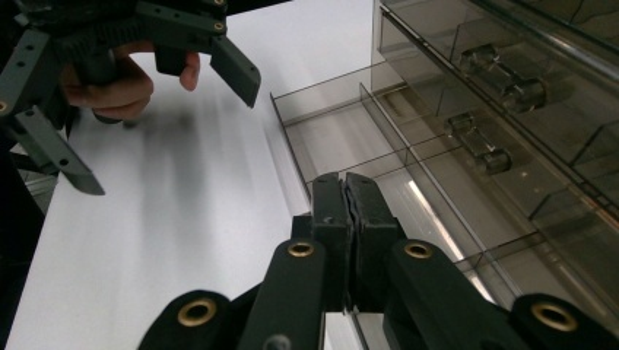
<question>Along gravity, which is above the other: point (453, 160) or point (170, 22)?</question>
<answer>Point (170, 22) is higher.</answer>
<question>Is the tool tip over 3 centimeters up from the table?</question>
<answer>yes</answer>
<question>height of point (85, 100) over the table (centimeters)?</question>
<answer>Its height is 5.7 centimeters.</answer>
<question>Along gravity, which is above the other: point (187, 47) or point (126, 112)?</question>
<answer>Point (187, 47) is higher.</answer>
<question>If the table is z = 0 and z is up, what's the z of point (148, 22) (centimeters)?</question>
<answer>It's 9.3 centimeters up.</answer>
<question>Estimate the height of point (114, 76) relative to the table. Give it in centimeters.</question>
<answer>Its height is 6.2 centimeters.</answer>
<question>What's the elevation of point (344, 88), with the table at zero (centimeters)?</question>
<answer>It's 1.7 centimeters up.</answer>
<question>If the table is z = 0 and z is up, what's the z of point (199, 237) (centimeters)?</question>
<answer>It's 0.0 centimeters up.</answer>
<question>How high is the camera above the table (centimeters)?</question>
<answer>It's 16.2 centimeters up.</answer>
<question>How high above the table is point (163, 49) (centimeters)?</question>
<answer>Its height is 7.5 centimeters.</answer>
